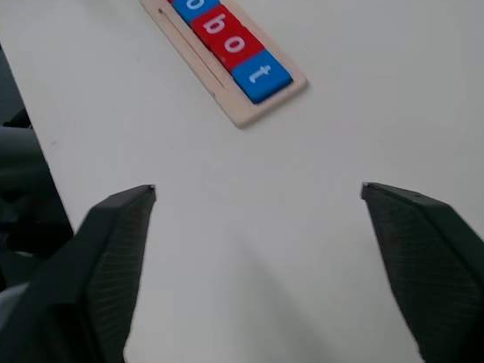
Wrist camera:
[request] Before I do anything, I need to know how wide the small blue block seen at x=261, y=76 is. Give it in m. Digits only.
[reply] 0.032
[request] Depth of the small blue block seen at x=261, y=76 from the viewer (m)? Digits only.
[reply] 0.233
